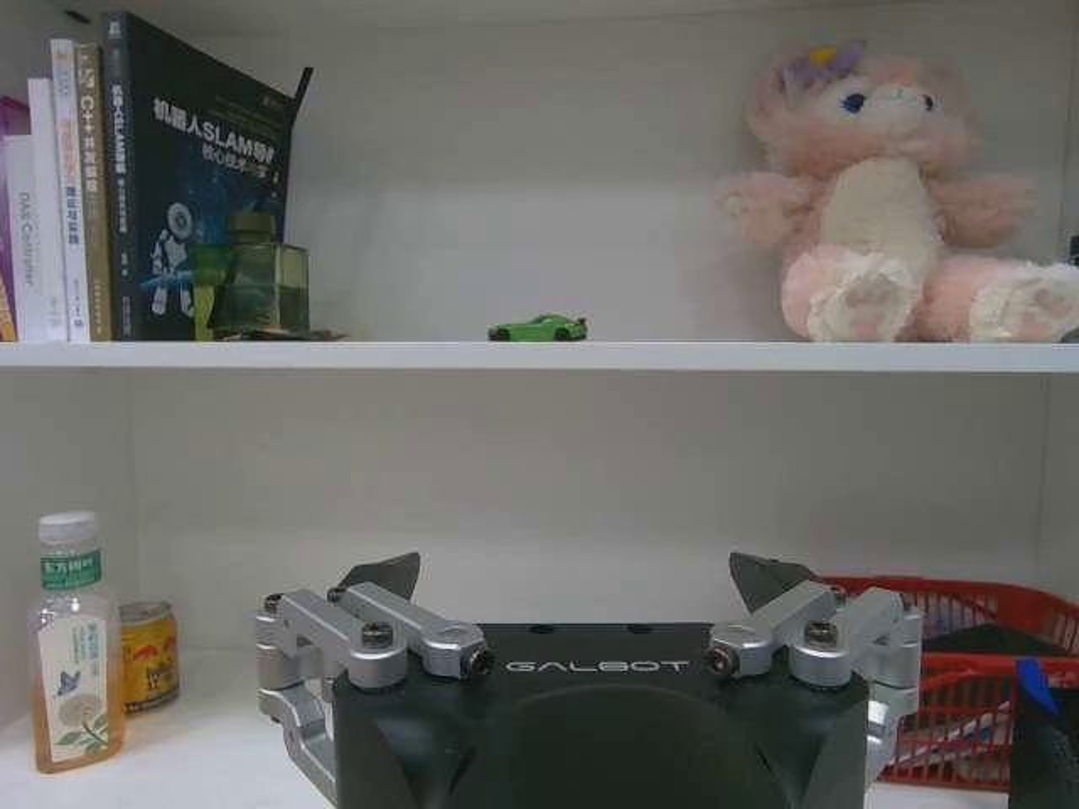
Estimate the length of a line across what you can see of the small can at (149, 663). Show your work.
Physical span: about 9.6 cm
Edge pixels: (148, 602), (151, 707)
Apparent span = sqrt((151 - 148)^2 + (707 - 602)^2) = 105 px
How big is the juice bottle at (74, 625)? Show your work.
Physical span: about 20.8 cm
Edge pixels: (69, 513), (81, 765)
Apparent span = sqrt((81 - 69)^2 + (765 - 513)^2) = 252 px
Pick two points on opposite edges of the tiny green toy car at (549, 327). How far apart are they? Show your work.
Physical span: about 7.9 cm
Edge pixels: (491, 327), (587, 327)
Apparent span = 587 - 491 = 96 px
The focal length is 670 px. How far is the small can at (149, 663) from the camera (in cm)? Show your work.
Depth = focal length * physical span / apparent span = 670 * 9.6 / 105 = 61.3 cm
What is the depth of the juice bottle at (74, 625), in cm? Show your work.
Depth = focal length * physical span / apparent span = 670 * 20.8 / 252 = 55.3 cm
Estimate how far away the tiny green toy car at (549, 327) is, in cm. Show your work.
Depth = focal length * physical span / apparent span = 670 * 7.9 / 96 = 55.1 cm
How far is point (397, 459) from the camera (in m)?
0.715
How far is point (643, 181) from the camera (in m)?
0.660
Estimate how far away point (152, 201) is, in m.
0.543
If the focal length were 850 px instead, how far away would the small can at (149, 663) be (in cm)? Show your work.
Depth = focal length * physical span / apparent span = 850 * 9.6 / 105 = 77.7 cm
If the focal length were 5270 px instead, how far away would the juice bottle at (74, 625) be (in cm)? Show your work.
Depth = focal length * physical span / apparent span = 5270 * 20.8 / 252 = 435.0 cm
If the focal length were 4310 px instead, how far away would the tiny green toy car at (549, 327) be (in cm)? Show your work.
Depth = focal length * physical span / apparent span = 4310 * 7.9 / 96 = 354.7 cm
